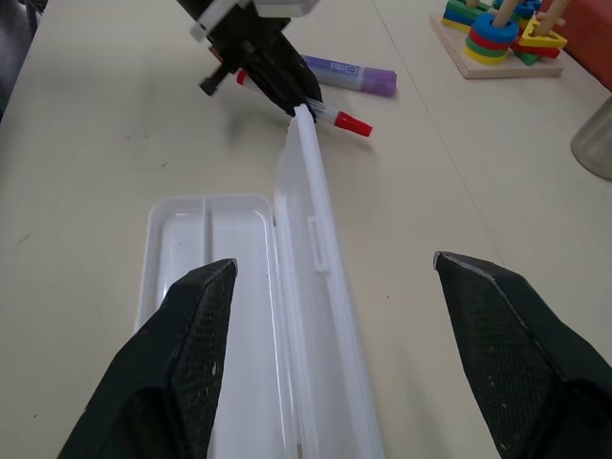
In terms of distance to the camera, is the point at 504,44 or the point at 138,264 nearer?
the point at 138,264

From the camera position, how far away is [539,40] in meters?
0.418

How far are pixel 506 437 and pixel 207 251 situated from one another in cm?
22.3

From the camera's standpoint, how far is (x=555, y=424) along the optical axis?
0.197 ft

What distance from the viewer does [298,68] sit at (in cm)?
30.6

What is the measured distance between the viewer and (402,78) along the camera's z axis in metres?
0.406

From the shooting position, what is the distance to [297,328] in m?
0.224

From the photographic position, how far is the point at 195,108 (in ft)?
1.132

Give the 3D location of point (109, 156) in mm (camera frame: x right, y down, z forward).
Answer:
(-158, -62, 307)

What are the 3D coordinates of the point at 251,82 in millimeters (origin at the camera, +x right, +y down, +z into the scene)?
(-43, -127, 321)

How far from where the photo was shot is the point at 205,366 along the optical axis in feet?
0.238

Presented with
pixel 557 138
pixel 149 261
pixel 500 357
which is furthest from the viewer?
pixel 557 138

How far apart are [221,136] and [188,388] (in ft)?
0.957

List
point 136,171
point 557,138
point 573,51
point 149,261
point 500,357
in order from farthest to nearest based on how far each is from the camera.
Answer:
point 573,51, point 557,138, point 136,171, point 149,261, point 500,357

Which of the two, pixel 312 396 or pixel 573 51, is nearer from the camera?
pixel 312 396

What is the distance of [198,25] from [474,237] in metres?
0.259

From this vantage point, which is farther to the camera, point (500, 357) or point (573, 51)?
point (573, 51)

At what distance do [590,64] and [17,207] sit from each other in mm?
614

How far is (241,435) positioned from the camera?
204mm

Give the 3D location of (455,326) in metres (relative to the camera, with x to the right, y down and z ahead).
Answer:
(0.038, 0.023, 0.092)

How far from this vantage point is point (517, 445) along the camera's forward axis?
0.067m

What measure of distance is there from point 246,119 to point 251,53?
0.249 ft
